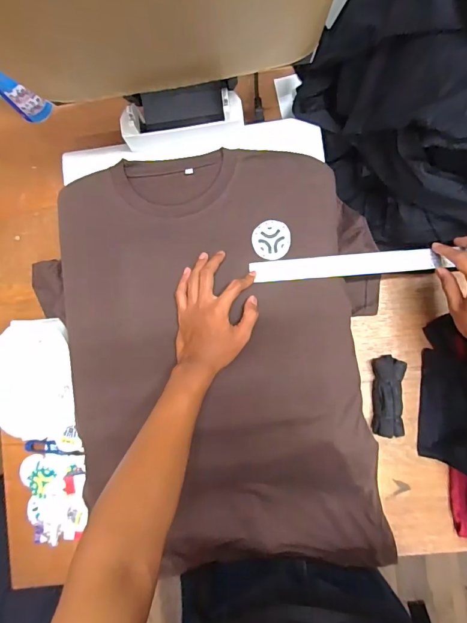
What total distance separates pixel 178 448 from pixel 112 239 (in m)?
0.328

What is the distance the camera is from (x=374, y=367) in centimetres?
61.6

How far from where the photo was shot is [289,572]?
0.534m

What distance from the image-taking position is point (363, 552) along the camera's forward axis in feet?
1.988

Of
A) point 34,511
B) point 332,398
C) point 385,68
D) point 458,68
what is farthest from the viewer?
point 34,511

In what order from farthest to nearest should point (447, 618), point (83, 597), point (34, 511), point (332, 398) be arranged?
point (447, 618)
point (34, 511)
point (332, 398)
point (83, 597)

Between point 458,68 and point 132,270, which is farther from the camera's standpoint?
point 132,270

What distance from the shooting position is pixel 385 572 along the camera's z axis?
1.376 meters

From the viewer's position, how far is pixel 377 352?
630mm

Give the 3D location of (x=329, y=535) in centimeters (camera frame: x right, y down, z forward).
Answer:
(15.7, 36.6, 60.6)

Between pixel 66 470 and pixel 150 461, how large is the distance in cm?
36.4

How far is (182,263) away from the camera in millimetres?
556

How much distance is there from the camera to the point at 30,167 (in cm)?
70.5

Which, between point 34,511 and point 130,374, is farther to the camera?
point 34,511

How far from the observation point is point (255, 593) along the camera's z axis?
46.4 cm

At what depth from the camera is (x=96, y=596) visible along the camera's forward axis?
28.2cm

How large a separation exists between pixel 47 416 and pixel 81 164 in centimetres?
43.3

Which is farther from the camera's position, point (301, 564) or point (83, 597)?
point (301, 564)

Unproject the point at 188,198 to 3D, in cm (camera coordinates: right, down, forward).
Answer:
(-6.8, -17.0, 56.0)

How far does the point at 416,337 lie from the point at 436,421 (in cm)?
13.8

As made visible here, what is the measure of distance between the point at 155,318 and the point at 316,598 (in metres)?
0.419

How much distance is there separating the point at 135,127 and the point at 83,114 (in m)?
0.254

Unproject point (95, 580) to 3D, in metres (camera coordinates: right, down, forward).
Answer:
(-0.109, 0.213, 0.293)
